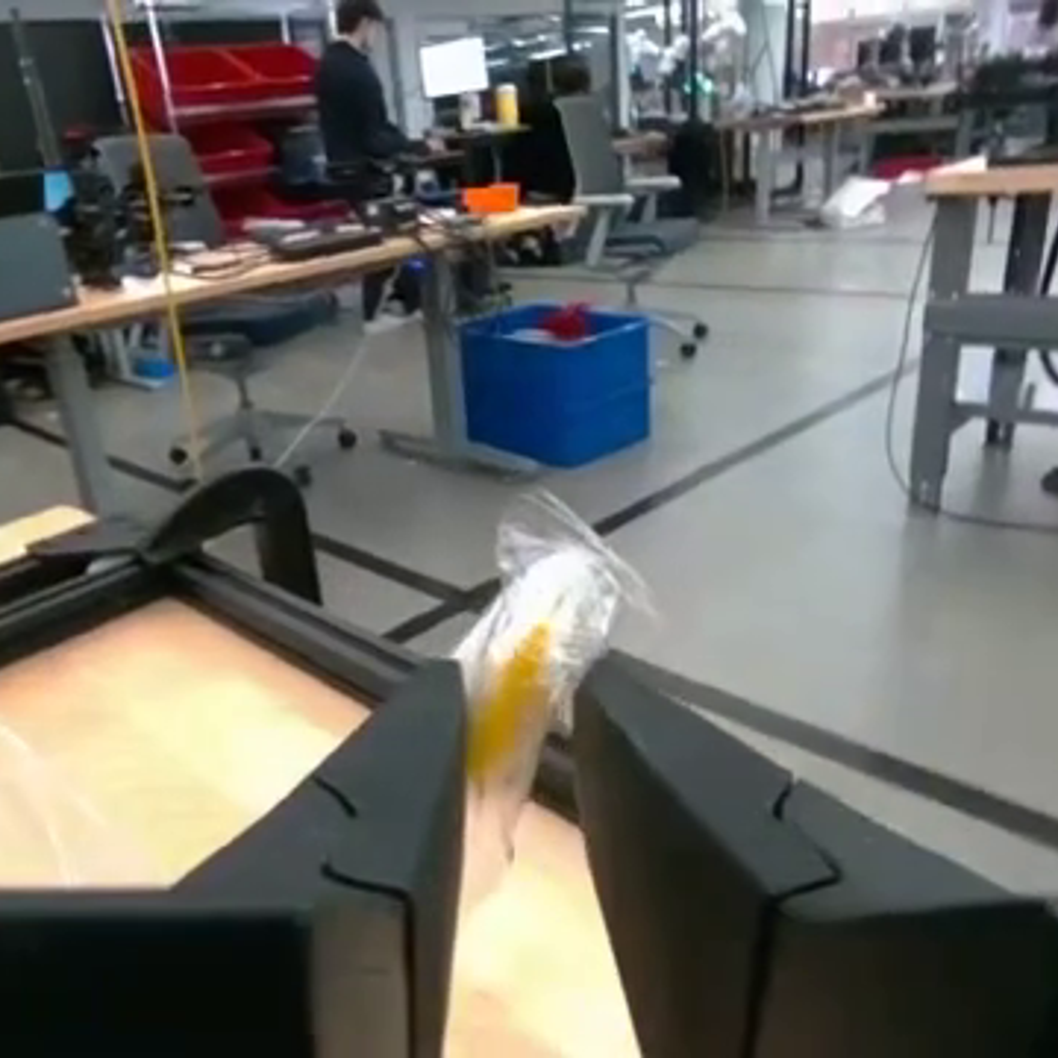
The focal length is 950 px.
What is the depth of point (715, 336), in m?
4.233
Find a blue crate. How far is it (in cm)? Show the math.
Position in the image: (553, 392)
Edge pixels: (465, 384), (648, 384)
Span in pixels = 648 − 465 = 183 px
Real span ≈ 58.1 cm
Depth = focal length × real span ÷ span in pixels = 950 × 58.1 ÷ 183 = 301.6 cm
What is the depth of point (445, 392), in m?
3.004
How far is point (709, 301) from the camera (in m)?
4.903
